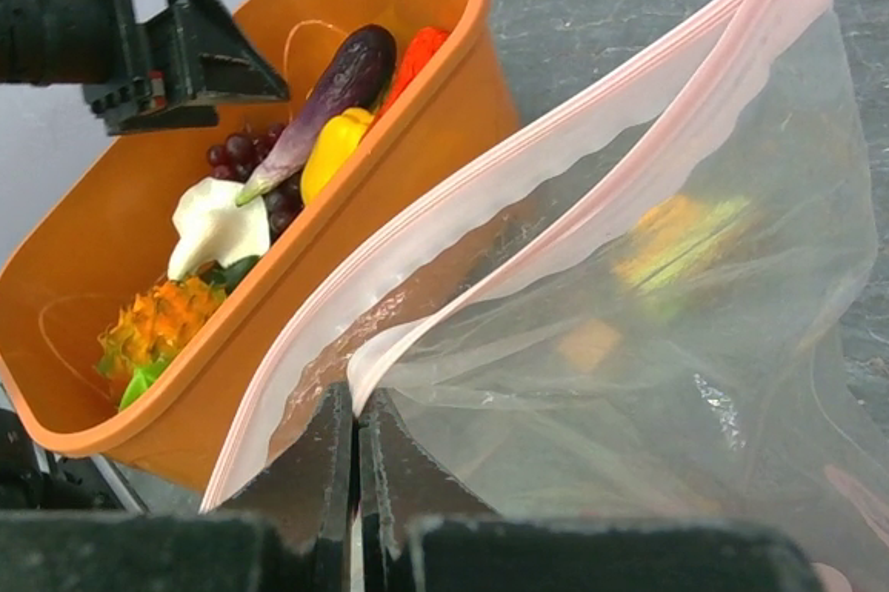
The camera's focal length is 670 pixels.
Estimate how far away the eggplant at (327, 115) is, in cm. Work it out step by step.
Physical size ~ 13.6 cm
Edges: (283, 180), (387, 30)
Apparent size = sqrt((387 - 283)**2 + (180 - 30)**2) = 183 px
Depth = focal length * physical size / apparent size = 670 * 13.6 / 183 = 49.8 cm
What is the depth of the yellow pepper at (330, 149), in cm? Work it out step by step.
Physical size ~ 7.2 cm
Edges: (300, 188), (361, 109)
Apparent size = sqrt((361 - 300)**2 + (188 - 109)**2) = 100 px
Depth = focal length * physical size / apparent size = 670 * 7.2 / 100 = 48.2 cm
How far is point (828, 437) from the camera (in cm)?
31.1
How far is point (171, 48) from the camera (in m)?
0.364
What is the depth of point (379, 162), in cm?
36.0
